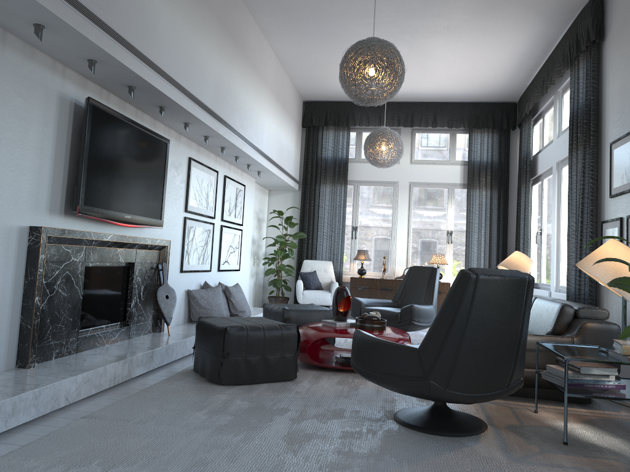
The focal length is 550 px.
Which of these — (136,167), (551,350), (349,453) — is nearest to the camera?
(349,453)

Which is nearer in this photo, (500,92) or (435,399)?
(435,399)

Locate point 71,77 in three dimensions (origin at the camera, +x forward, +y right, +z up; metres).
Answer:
(3.31, -1.48, 0.83)

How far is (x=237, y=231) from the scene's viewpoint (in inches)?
264

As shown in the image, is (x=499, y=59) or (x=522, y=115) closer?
(x=499, y=59)

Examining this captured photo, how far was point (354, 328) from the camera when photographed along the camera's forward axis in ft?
13.9

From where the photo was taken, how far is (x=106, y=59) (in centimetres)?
311

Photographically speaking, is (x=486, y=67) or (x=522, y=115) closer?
(x=486, y=67)

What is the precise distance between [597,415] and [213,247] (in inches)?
156

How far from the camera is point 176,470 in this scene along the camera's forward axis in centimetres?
203

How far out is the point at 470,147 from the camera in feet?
26.4

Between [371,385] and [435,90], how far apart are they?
518 centimetres

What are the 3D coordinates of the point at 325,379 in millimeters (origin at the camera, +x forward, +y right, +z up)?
(3733, 74, -1133)

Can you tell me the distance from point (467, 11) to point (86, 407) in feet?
15.4

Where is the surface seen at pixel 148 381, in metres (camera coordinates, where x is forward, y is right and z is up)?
(3.43, -1.05, -1.05)

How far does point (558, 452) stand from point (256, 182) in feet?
19.4

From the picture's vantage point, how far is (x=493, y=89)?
753cm

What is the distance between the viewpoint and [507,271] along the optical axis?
98.2 inches

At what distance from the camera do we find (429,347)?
98.7 inches

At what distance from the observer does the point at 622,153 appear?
4.30 meters

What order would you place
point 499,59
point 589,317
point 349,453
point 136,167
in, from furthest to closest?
point 499,59 → point 136,167 → point 589,317 → point 349,453

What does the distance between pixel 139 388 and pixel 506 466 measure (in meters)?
2.08

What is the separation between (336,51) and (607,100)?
3033 mm
